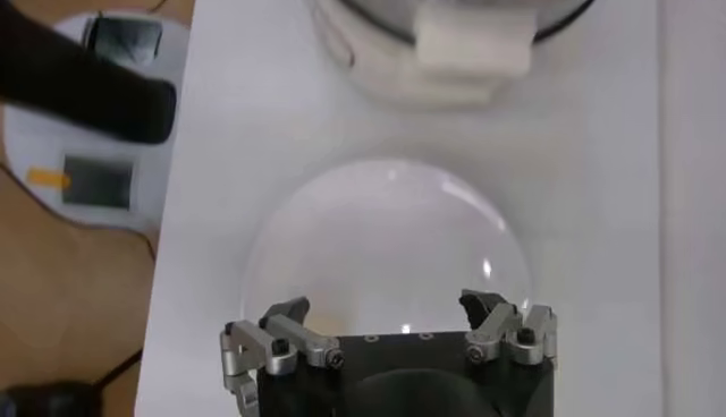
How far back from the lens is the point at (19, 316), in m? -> about 1.062 m
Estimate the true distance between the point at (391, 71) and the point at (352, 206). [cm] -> about 14.9 cm
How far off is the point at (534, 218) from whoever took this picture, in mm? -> about 452 mm
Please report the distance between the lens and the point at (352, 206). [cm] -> about 42.2 cm
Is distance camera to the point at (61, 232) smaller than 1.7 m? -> yes
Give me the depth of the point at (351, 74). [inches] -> about 16.6 in
